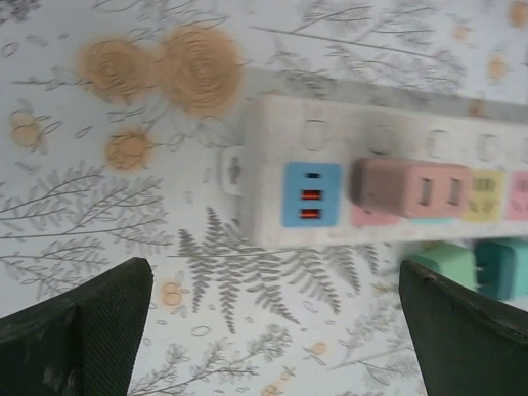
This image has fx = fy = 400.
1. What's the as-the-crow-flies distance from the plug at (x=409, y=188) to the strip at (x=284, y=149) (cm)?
Approximately 6.4 cm.
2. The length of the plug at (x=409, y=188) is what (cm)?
Roughly 6.0 cm.
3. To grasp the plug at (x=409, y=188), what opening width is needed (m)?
I'd put it at 0.026 m.
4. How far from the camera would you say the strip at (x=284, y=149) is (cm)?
20.3 cm.
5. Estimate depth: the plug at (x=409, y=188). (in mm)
The depth is 180 mm.
